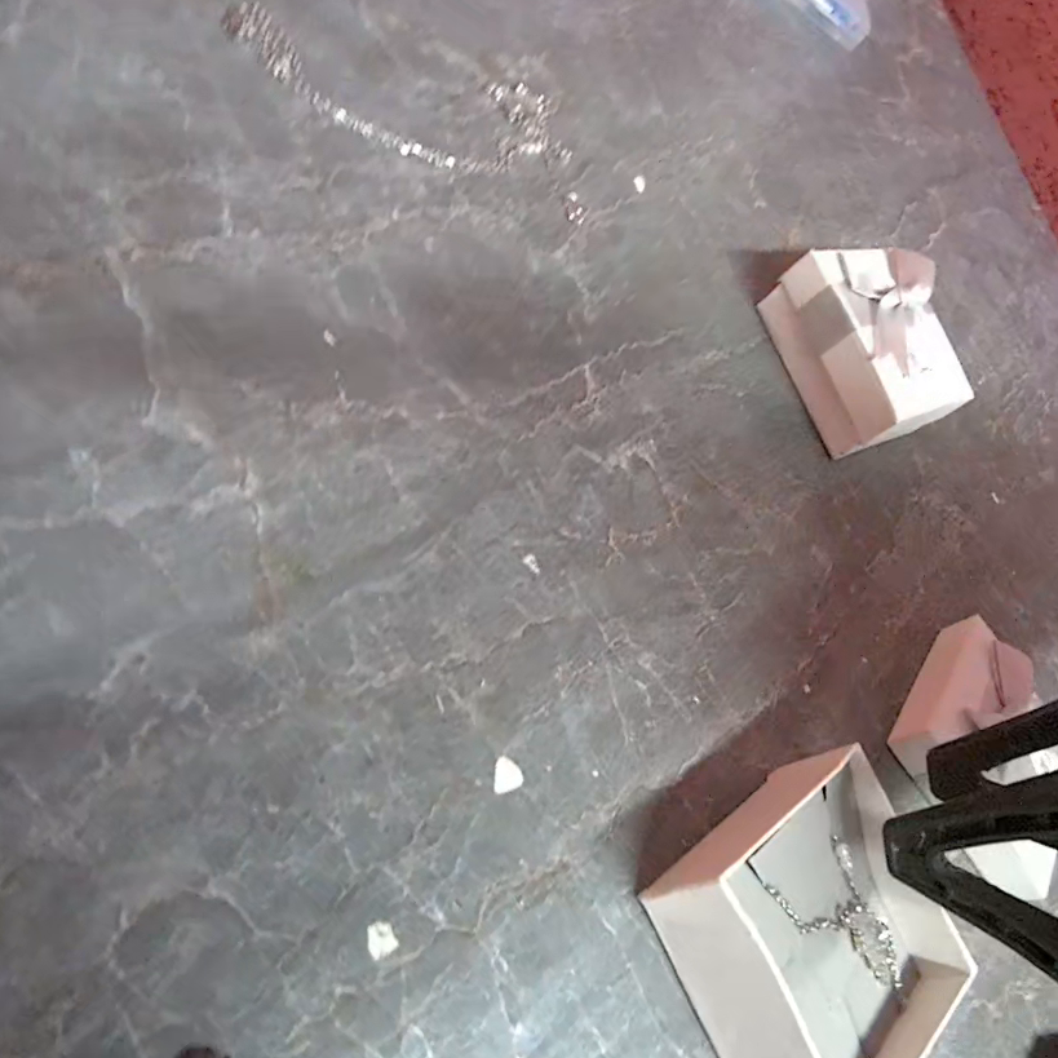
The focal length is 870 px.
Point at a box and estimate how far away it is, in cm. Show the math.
Pixel: (872, 393)
Edges: (816, 250), (905, 433)
Size in pixels = √((905 - 816)² + (433 - 250)²) = 203 px
Physical size ≈ 7.7 cm
Depth = focal length · physical size / size in pixels = 870 · 7.7 / 203 = 33.0 cm
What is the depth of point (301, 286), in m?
0.239
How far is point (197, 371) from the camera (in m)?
0.213
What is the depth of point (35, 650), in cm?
17.2
